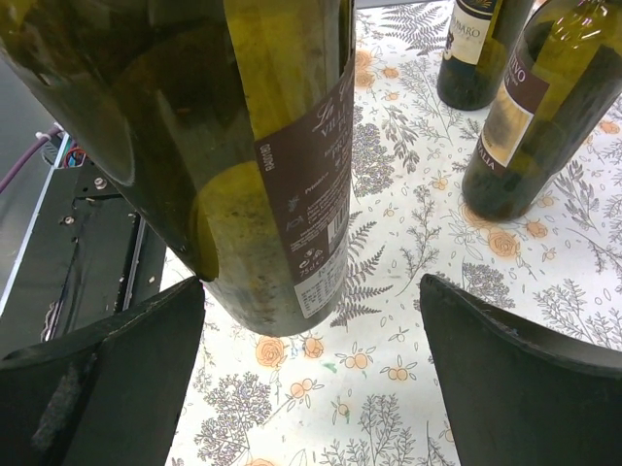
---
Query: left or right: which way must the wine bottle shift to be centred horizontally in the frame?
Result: left
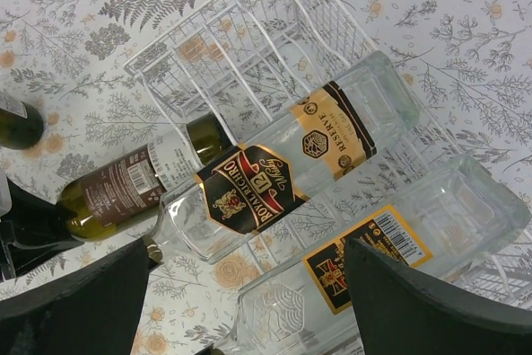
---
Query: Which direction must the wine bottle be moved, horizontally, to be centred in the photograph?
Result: right
